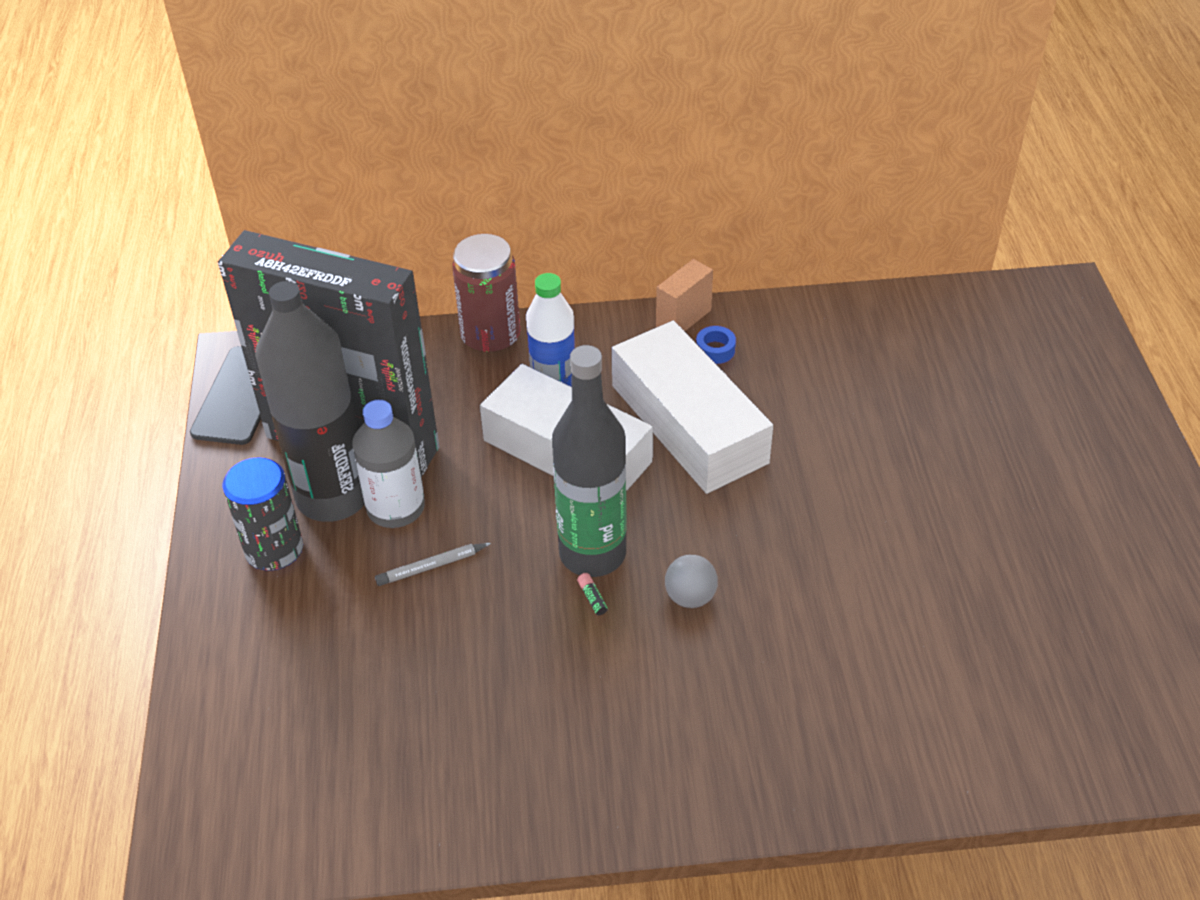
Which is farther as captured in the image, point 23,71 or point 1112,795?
point 23,71

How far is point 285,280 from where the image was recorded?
150.6 cm

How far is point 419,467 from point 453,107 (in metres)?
0.624

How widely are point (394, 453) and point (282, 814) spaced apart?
15.54 inches

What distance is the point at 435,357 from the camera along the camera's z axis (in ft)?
5.966

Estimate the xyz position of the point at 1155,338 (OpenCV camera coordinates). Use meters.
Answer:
(1.097, -0.220, 2.826)

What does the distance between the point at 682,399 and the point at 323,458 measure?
1.368ft

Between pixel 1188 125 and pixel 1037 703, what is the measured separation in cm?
228.9

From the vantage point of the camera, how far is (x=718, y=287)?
233.3cm

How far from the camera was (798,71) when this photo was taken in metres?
2.045

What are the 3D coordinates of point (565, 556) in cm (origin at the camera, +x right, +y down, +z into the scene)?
(-3.8, 11.7, 157.4)

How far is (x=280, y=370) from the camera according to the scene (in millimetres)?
1466

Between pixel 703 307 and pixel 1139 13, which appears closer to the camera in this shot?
pixel 703 307

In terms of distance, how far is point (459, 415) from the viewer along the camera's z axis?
68.85 inches

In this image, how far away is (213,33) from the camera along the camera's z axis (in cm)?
191.1

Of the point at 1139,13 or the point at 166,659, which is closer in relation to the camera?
the point at 166,659

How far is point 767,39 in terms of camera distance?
200.1 cm
